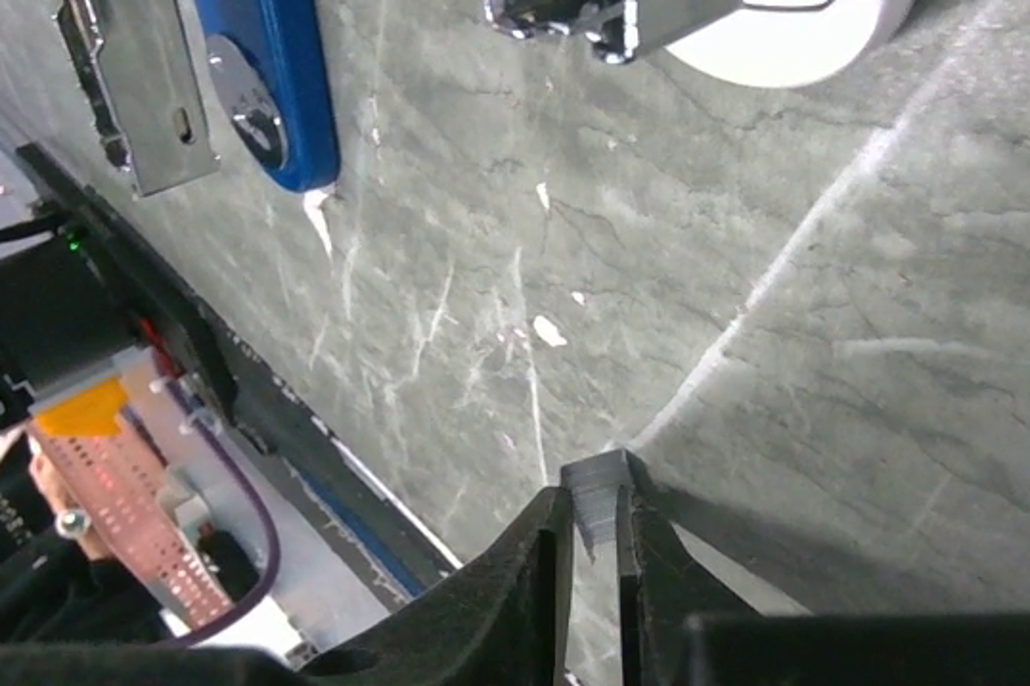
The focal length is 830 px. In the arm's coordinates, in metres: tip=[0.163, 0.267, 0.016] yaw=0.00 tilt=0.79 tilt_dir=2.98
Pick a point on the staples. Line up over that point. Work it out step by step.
Staples: pixel (602, 480)
Where the gripper would land: (634, 473)
Error right in the image ~ -0.004 m
Error up in the image ~ -0.002 m
Image right, in the arm's axes = (cos(yaw), sin(yaw)) = (cos(0.00), sin(0.00)) = (1.000, 0.000)
Image up, in the arm's axes = (-sin(yaw), cos(yaw)) = (0.000, 1.000)
Move = error right * image right + error up * image up = -0.004 * (1.000, 0.000) + (-0.002) * (0.000, 1.000) = (-0.004, -0.002) m
Goal = tip + move = (0.163, 0.267) + (-0.004, -0.002) = (0.159, 0.265) m
Length of the move = sqrt((-0.004)**2 + (-0.002)**2) = 0.004 m
Lined up to begin with (within 0.02 m)? 0.004 < 0.02, so yes
